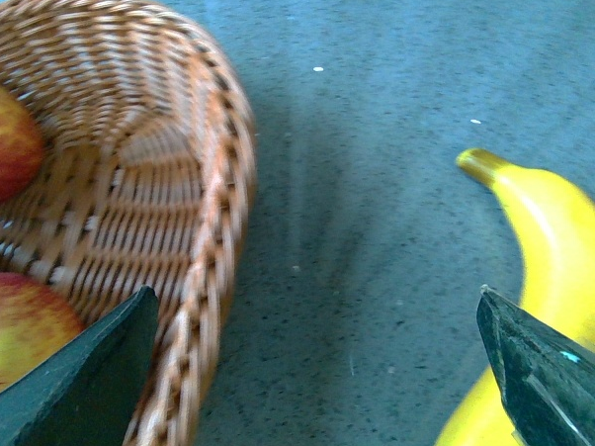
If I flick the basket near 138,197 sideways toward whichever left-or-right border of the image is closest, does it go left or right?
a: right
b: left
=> b
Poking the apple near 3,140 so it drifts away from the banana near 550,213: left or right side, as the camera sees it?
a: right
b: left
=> a
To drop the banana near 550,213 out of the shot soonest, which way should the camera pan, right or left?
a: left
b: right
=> a
